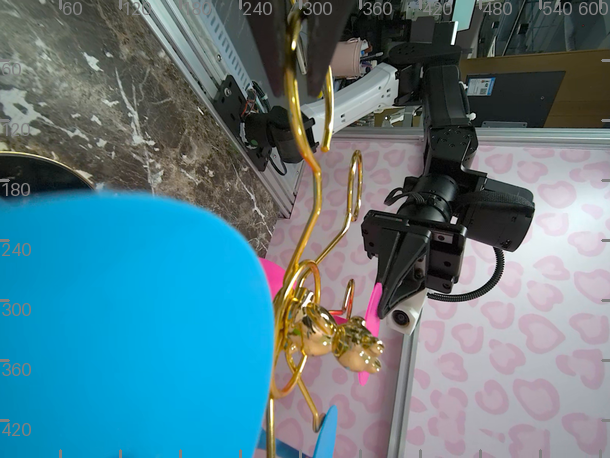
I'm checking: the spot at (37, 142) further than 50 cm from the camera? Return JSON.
{"estimate": false}
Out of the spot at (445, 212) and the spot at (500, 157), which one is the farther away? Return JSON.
{"estimate": "spot at (500, 157)"}
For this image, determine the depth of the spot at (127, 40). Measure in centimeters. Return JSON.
{"estimate_cm": 30.4}
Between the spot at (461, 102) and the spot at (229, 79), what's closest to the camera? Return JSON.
{"estimate": "spot at (461, 102)"}
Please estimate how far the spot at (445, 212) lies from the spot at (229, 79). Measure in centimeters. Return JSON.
{"estimate_cm": 41.2}
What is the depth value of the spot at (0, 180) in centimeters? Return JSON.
{"estimate_cm": 21.4}
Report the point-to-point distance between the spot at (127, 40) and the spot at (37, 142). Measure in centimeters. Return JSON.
{"estimate_cm": 15.5}
